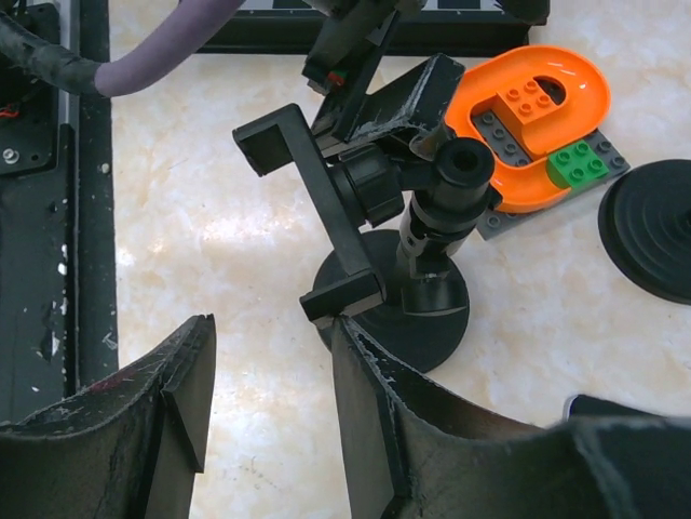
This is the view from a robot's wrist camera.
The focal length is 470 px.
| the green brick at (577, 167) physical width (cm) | 3.7 |
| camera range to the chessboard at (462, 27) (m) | 0.392 |
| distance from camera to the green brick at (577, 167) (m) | 0.341 |
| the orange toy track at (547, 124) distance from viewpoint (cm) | 36.1 |
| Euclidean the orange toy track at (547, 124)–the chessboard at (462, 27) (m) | 0.111 |
